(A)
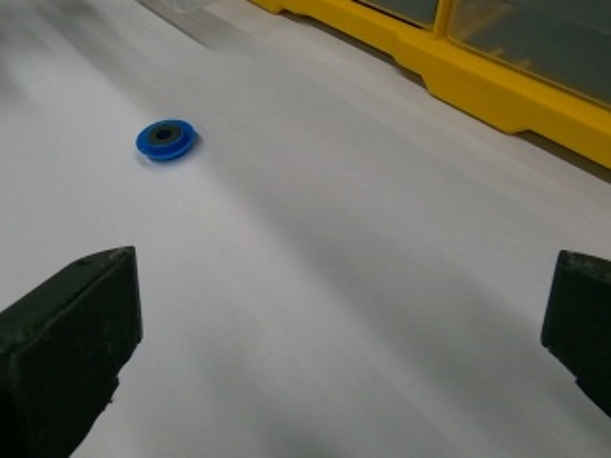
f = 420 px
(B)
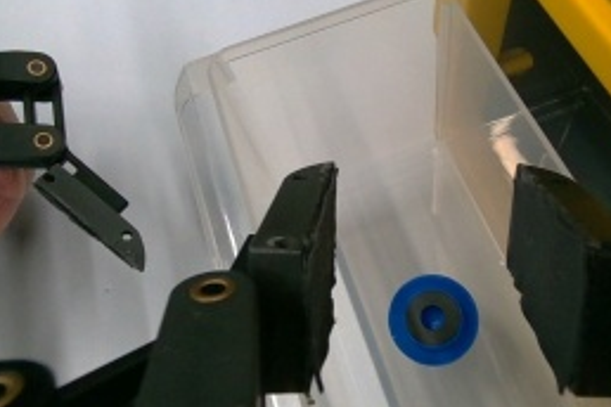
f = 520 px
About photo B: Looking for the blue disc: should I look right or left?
right
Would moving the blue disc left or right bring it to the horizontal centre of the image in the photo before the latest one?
right
